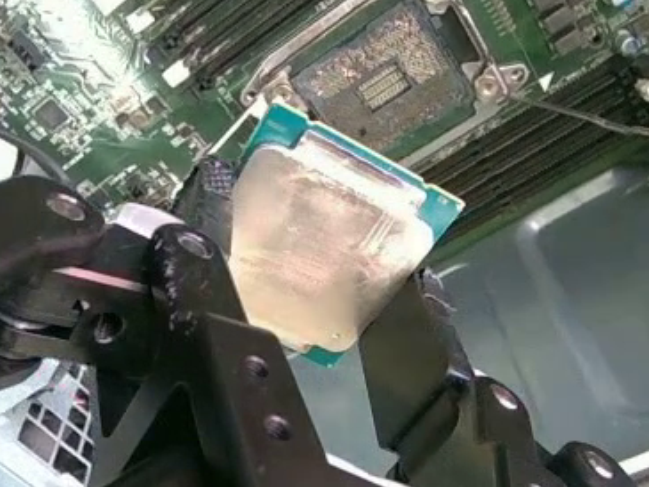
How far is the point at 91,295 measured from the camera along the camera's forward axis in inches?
3.99

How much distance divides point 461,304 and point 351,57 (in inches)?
4.61

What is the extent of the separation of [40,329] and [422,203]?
7.9 centimetres

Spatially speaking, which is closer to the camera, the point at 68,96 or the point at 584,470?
the point at 584,470

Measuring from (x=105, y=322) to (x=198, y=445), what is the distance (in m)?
0.04

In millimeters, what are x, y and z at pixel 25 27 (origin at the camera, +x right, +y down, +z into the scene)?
(-119, -86, 279)

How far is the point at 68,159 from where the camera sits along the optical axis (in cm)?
30.8

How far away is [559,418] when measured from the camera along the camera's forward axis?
24.6cm

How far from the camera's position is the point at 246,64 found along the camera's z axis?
0.29 metres

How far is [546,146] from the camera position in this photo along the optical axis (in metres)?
0.32

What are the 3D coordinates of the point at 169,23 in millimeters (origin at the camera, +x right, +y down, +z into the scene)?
(-60, -85, 276)

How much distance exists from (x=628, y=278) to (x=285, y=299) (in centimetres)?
17.8

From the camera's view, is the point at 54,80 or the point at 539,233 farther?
the point at 539,233

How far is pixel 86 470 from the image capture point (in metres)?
0.32

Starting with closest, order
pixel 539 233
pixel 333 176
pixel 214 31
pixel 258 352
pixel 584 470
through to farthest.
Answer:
pixel 258 352, pixel 584 470, pixel 333 176, pixel 214 31, pixel 539 233

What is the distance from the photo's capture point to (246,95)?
0.980ft

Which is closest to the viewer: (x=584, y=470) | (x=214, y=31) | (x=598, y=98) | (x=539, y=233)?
(x=584, y=470)

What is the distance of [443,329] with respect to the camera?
5.44 inches

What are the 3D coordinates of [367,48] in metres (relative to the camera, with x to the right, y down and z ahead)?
(0.016, -0.077, 0.289)

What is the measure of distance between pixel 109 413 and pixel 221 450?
3.9 centimetres

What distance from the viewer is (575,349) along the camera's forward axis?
10.45 inches

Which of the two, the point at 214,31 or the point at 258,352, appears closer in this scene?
the point at 258,352

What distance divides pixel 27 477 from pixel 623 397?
0.25m
